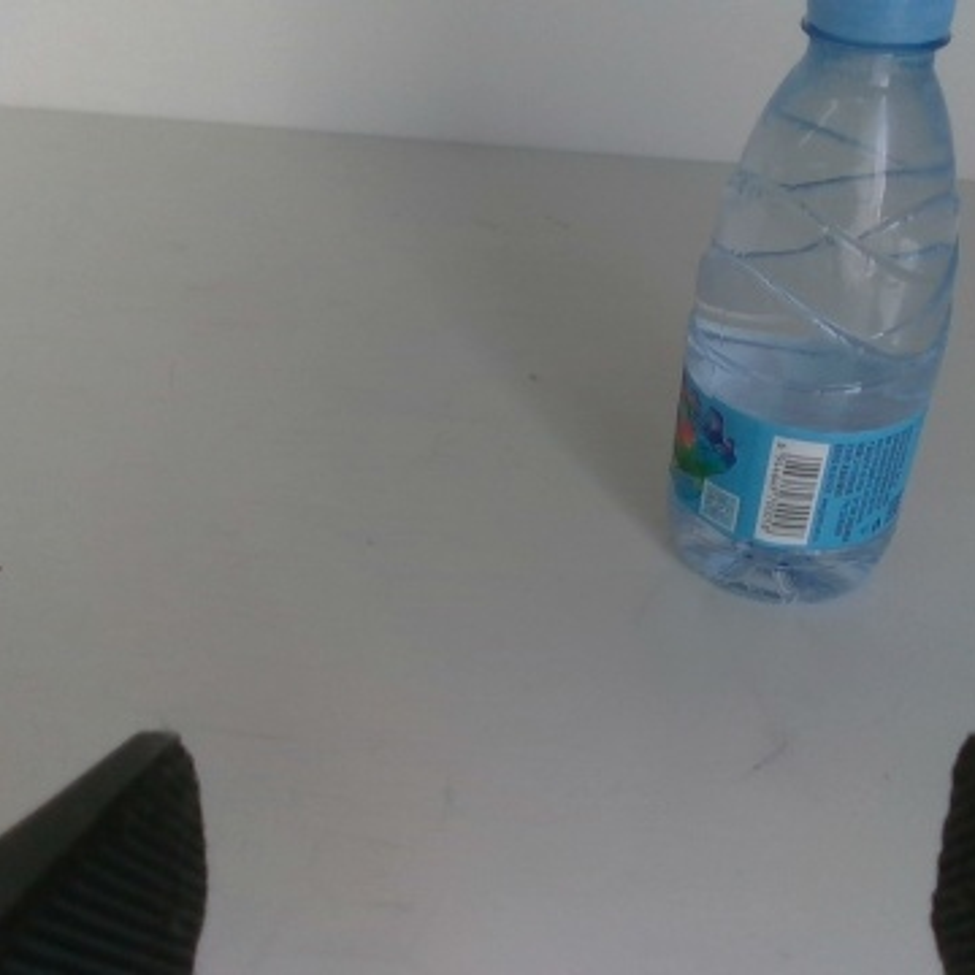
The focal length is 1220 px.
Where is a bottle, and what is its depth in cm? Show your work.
Pixel: (824, 283)
Edges: (701, 273), (949, 316)
Apparent size = sqrt((949 - 701)^2 + (316 - 273)^2) = 252 px
Actual size: about 6.0 cm
Depth = focal length * actual size / apparent size = 1220 * 6.0 / 252 = 29.0 cm
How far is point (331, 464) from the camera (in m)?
0.393
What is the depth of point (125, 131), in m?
0.620
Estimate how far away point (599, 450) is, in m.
0.405
